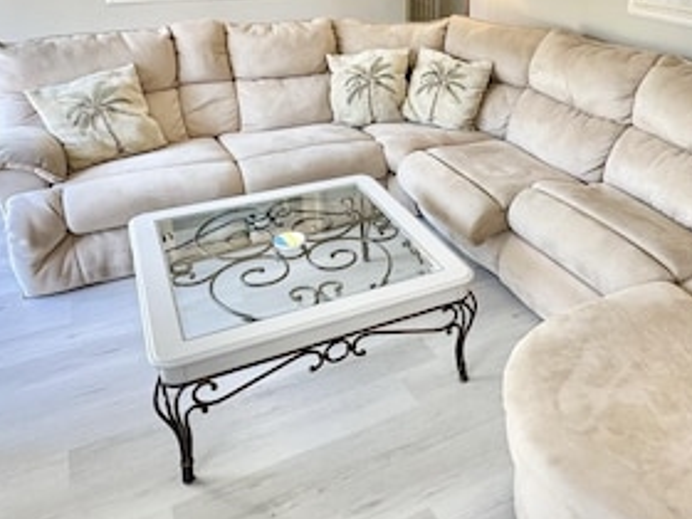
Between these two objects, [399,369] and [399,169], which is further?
[399,169]

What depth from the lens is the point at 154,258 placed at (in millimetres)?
2149

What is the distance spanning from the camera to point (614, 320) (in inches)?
64.1

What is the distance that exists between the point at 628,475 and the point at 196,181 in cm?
210

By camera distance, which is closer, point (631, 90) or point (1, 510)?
point (1, 510)

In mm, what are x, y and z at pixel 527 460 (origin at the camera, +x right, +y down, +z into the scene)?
(399, 416, 1359)

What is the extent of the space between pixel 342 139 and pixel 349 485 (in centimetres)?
174

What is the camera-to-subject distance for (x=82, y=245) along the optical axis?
277 centimetres

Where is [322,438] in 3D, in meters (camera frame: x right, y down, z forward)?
(-0.04, 0.51, 2.00)

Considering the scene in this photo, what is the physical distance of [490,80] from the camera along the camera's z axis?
125 inches

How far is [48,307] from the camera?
2.75 m

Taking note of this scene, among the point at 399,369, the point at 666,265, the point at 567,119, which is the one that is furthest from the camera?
the point at 567,119

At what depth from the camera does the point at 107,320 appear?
264 centimetres

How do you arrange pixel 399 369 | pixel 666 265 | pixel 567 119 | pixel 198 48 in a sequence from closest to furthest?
pixel 666 265, pixel 399 369, pixel 567 119, pixel 198 48

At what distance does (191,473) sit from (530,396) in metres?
0.98

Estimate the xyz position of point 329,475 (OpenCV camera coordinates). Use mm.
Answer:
(-17, 578, 1885)

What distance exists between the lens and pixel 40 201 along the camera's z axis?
2.71m

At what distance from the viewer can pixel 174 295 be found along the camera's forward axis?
1.99 metres

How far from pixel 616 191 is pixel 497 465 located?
120 centimetres

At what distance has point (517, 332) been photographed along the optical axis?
92.3 inches

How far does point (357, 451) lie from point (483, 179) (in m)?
1.20

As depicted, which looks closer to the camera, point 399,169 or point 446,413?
point 446,413

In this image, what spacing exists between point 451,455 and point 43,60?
2.56 m
